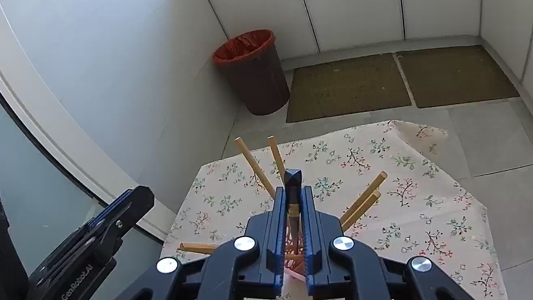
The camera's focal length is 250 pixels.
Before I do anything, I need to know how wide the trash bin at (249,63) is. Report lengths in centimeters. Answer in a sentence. To fit around the trash bin at (249,63), the fingers should spread 21.9 cm.
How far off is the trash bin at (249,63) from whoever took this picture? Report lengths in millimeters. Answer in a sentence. The camera sees the trash bin at (249,63) at a depth of 867 mm.
